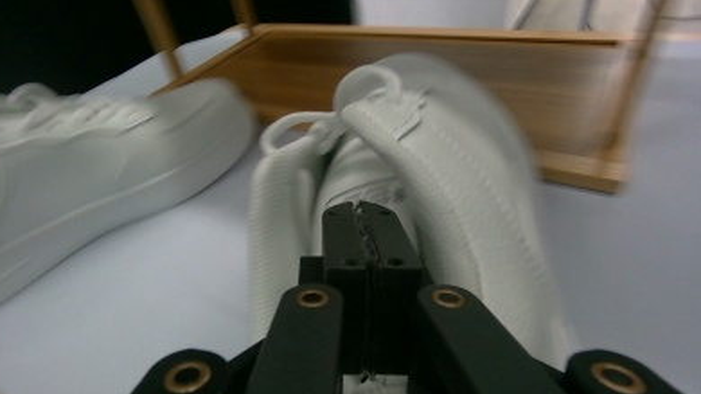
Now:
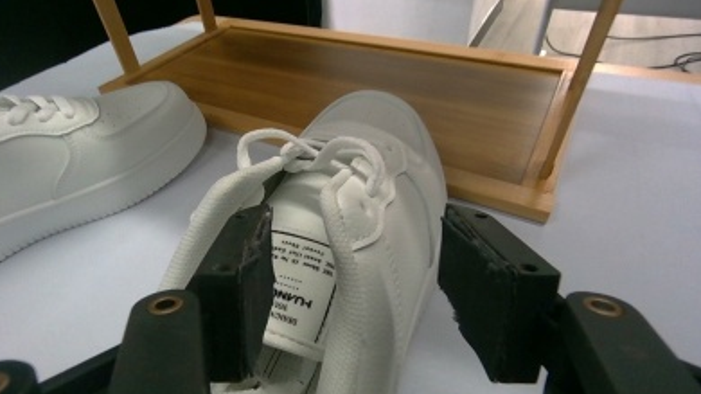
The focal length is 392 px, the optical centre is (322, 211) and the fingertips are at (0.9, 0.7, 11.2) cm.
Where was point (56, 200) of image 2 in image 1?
[118, 195]
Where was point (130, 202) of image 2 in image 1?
[187, 195]
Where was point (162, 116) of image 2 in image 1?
[212, 111]
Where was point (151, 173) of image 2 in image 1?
[205, 166]
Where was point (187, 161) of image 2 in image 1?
[238, 154]
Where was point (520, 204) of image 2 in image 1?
[585, 174]
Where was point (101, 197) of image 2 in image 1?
[159, 190]
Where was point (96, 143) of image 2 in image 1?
[153, 138]
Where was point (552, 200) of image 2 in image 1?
[623, 169]
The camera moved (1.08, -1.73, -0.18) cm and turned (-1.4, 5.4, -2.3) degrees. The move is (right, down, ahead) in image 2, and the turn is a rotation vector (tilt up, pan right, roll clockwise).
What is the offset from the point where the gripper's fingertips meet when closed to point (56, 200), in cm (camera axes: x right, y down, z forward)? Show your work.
Match in image 1: (118, 195)
Lens distortion: small
With the camera's turn undone = (118, 195) rotated by (1.4, -5.4, 2.3) degrees = (69, 175)
Parallax in y = 175 − 200 = -25 px
Pixels from centre = 175 − 211 = -36 px
Depth = (focal length × move down − pixels from centre × move ahead) / parallax = (392 × (-1.73) − (-36) × (-0.18)) / (-25) = (-678.16 − 6.48) / (-25) = -684.64 / (-25) = 27.4 cm
Right of the camera ≈ -18.8 cm
Down from the camera ≈ -0.8 cm
From the fingertips = (right, down, depth) − fingertips = (-18.8, -0.8, 27.4) − (0.9, 0.7, 11.2) = (-19.7, -1.5, 16.2) cm
Would the fingertips close on that exact spot? no
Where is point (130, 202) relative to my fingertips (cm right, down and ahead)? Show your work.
Match in image 1: (187, 195)
Lens distortion: small
With the camera's turn undone = (187, 195) rotated by (1.4, -5.4, 2.3) degrees = (145, 178)
Parallax in y = 178 − 202 = -24 px
Pixels from centre = 178 − 211 = -33 px
Depth = (focal length × move down − pixels from centre × move ahead) / parallax = (392 × (-1.73) − (-33) × (-0.18)) / (-24) = (-678.16 − 5.94) / (-24) = -684.1 / (-24) = 28.5 cm
Right of the camera = (x − centre x) × depth / focal length = (130 − 322) × 28.5 / 392 = -14.0 cm
Down from the camera = (y − centre y) × depth / focal length = (202 − 211) × 28.5 / 392 = -0.7 cm
From the fingertips = (right, down, depth) − fingertips = (-14.0, -0.7, 28.5) − (0.9, 0.7, 11.2) = (-14.9, -1.4, 17.3) cm
Would the fingertips close on that exact spot? no
